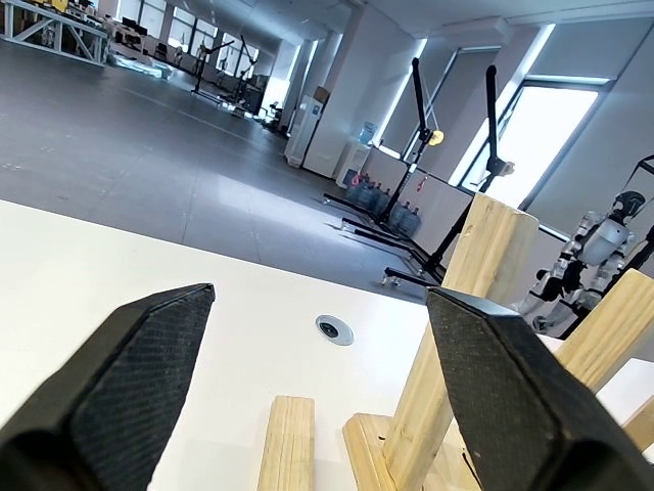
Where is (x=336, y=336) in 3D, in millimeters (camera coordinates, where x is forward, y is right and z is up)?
(417, 13, -92)

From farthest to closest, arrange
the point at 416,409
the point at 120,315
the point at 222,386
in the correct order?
the point at 222,386 > the point at 416,409 > the point at 120,315

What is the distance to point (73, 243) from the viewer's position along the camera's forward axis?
35.4 cm

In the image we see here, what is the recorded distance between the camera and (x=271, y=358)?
1.080 feet

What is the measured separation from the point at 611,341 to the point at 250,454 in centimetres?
28.4

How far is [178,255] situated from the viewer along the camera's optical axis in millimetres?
425

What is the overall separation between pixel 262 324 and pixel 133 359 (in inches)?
12.56

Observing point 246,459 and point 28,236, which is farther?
point 28,236

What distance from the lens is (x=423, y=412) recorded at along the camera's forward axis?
8.24 inches

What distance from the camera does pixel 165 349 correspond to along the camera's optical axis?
2.76 inches

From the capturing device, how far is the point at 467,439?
7.3cm

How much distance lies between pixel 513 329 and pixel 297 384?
0.914 ft

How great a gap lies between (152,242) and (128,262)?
0.061 m

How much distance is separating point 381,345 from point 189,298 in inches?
15.44

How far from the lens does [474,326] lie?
7.2 centimetres

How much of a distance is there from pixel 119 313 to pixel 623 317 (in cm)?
30.9

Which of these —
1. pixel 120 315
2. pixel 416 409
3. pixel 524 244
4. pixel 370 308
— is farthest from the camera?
pixel 370 308

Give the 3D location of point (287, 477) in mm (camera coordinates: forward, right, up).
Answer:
(214, -27, -143)

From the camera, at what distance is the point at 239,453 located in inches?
9.20

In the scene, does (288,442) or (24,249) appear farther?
(24,249)

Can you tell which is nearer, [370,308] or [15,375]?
[15,375]

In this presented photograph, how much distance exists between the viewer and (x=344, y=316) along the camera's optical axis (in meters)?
0.468

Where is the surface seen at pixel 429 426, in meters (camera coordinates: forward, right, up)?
(0.208, 0.069, -0.105)
